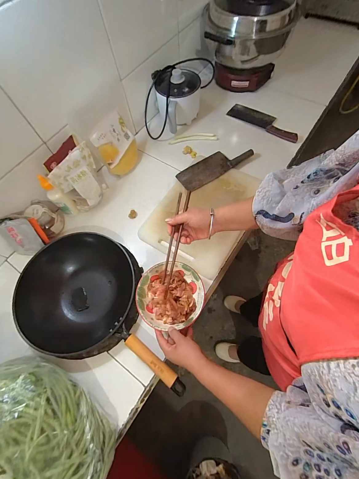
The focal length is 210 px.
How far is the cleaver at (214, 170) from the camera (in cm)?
75.9
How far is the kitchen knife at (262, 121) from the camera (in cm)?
84.2
